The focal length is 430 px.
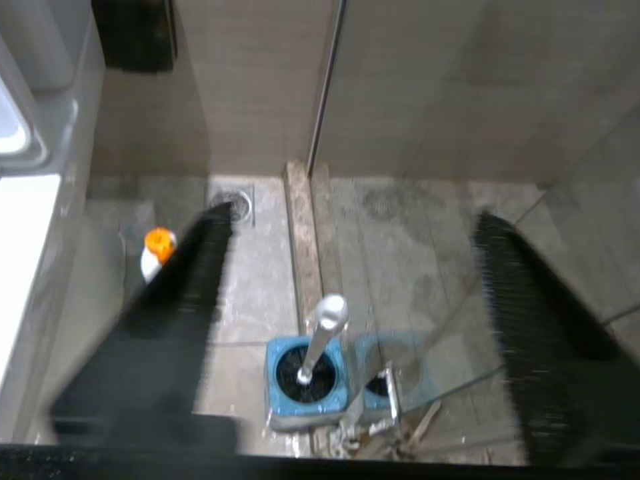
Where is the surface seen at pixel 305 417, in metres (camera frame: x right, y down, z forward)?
(-0.019, 0.227, 0.549)

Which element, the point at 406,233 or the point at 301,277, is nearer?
the point at 301,277

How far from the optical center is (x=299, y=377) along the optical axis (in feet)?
1.82

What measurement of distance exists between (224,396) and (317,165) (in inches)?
18.30

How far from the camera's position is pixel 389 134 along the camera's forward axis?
2.722 feet

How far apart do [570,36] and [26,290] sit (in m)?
0.80

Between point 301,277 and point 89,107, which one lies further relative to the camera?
point 301,277

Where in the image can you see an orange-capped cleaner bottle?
[157,251]

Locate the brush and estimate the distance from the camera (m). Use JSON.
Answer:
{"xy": [321, 337], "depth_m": 0.357}

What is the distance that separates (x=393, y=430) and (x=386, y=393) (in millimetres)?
37

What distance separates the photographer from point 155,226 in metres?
0.83

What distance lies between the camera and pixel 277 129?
0.81 m

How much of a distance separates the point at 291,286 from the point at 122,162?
1.360 feet

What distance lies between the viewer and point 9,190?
0.36 metres

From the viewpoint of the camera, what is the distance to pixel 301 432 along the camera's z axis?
665 mm

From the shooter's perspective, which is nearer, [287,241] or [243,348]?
[243,348]

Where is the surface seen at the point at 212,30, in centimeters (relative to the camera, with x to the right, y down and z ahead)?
(-15.8, -30.7, 62.1)

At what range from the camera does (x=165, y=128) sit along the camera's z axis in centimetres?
77.4

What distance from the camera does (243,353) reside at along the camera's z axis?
72.9cm
